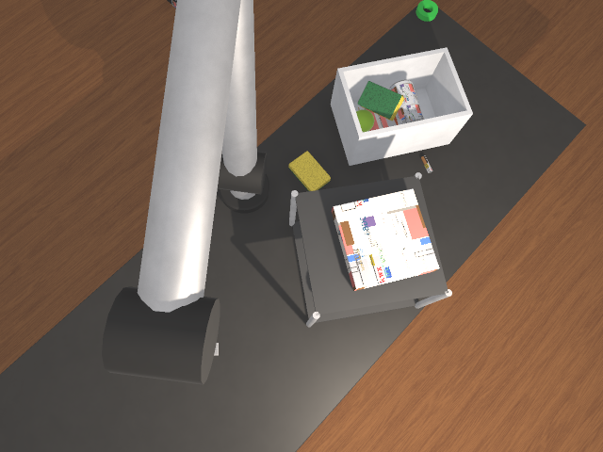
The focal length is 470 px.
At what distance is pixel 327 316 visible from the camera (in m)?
1.171

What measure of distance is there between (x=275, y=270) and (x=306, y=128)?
16.51 inches

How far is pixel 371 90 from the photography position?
1211 millimetres

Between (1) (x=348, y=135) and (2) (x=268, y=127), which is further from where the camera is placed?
(2) (x=268, y=127)

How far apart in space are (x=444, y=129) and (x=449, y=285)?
83.3 centimetres

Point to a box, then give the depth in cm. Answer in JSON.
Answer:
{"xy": [383, 239], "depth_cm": 96.8}

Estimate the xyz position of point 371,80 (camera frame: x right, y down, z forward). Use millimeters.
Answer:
(190, -395, 1264)

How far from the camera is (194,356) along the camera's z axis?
519 mm

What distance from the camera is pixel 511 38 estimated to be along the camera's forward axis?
2.209 metres

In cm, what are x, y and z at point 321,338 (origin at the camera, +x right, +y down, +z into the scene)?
(5.1, 28.2, 116.5)

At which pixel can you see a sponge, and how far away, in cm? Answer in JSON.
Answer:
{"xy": [309, 172], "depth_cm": 126.0}

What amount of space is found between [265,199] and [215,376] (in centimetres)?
46.0

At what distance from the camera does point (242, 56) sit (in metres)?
0.778

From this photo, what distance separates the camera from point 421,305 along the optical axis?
3.768 feet

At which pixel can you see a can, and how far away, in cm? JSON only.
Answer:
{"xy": [409, 103], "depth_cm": 120.2}

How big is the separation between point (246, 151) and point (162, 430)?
26.69 inches

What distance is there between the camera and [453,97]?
122.6 centimetres

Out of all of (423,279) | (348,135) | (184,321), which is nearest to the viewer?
(184,321)

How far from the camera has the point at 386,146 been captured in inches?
48.61

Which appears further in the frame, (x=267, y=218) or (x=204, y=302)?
(x=267, y=218)
